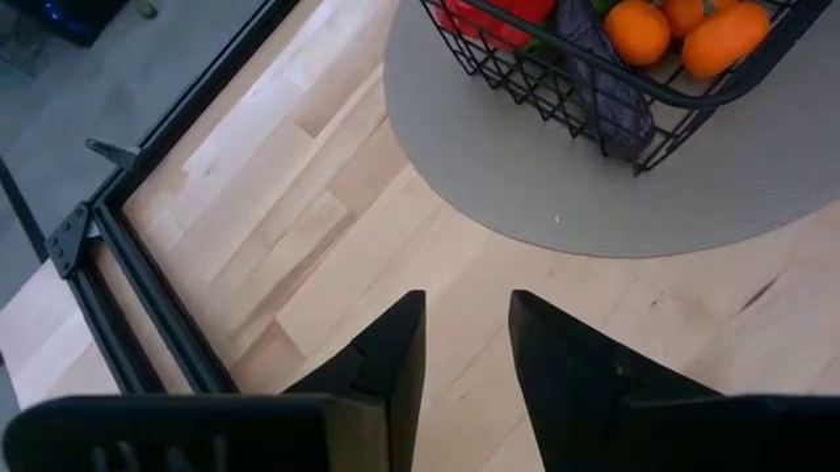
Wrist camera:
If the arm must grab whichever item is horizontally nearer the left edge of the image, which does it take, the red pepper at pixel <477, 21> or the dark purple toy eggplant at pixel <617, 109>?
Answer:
The red pepper.
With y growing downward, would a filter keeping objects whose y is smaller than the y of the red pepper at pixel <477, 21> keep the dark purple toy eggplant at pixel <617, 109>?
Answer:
No.
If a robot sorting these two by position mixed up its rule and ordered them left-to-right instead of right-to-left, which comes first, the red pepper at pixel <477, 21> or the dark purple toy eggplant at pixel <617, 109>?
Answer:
The red pepper.
